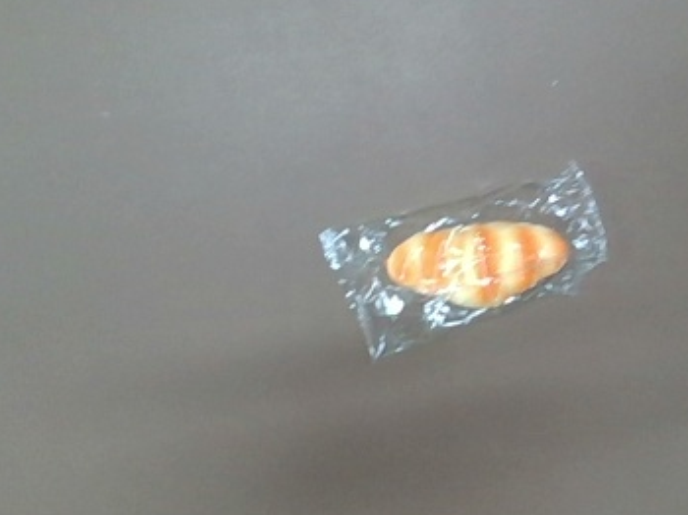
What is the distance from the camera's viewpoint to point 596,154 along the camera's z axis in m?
0.56

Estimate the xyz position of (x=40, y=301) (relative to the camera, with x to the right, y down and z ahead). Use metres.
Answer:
(-0.226, 0.033, 0.589)

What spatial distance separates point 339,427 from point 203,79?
0.909 ft

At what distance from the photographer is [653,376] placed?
0.57 meters

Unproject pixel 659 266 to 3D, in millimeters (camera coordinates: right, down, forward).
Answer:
(240, 7, 561)

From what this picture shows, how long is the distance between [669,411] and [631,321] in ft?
0.26

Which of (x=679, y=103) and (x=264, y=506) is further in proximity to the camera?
(x=264, y=506)

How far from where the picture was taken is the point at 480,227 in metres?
0.56

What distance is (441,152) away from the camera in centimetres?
56.2

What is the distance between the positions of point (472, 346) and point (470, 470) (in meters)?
0.10

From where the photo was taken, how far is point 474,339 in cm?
57.2

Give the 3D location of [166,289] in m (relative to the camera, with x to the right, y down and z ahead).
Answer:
(-0.132, 0.025, 0.583)

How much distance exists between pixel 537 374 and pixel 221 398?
242 mm

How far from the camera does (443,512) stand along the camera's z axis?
23.09 inches

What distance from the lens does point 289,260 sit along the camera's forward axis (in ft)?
1.89

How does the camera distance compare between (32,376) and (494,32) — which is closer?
(494,32)

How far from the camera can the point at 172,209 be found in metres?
0.58

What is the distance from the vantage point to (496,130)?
0.56m

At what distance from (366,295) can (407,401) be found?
88 mm

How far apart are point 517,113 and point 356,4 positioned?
140 millimetres
